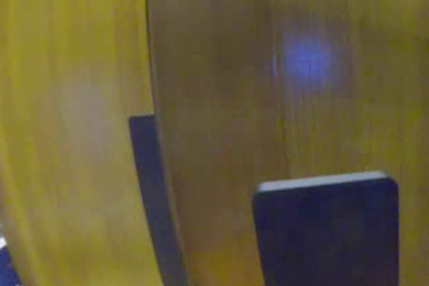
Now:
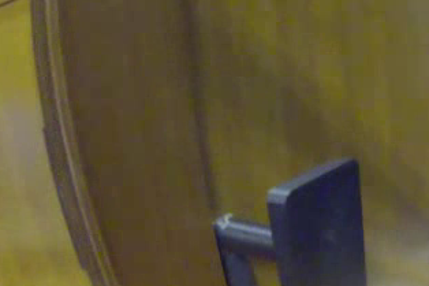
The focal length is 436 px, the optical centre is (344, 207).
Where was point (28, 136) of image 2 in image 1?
[103, 113]
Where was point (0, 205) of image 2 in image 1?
[55, 201]
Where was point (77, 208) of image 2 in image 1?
moved
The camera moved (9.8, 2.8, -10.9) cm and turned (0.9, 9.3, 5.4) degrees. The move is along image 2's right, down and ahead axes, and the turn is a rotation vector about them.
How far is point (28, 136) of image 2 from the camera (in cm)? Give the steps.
Same point in image 1: (103, 113)
Lens distortion: too large to triangulate
Estimated depth ≈ 32.3 cm
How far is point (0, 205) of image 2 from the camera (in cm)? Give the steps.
Same point in image 1: (55, 201)
Lens distortion: too large to triangulate
Estimated depth ≈ 35.1 cm
